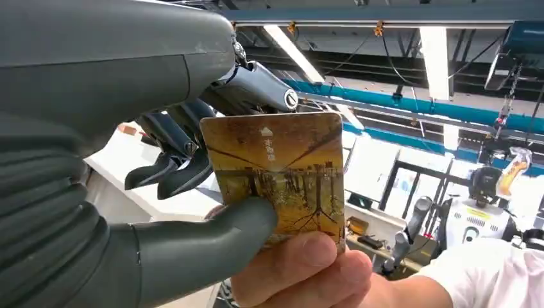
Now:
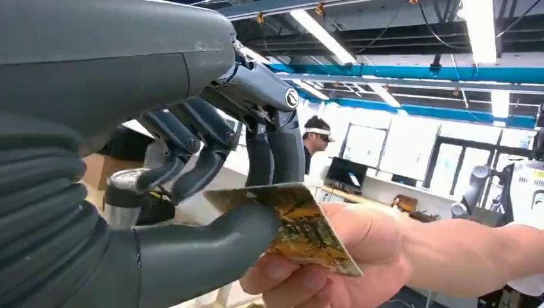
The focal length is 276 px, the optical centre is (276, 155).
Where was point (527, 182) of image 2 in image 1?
[461, 218]
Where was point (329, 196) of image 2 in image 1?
hidden
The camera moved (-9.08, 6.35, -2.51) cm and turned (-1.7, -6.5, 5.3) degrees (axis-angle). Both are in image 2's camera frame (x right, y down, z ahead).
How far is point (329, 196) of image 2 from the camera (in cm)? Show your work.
Match in image 1: hidden, so can't triangulate
Estimated depth ≈ 281.7 cm
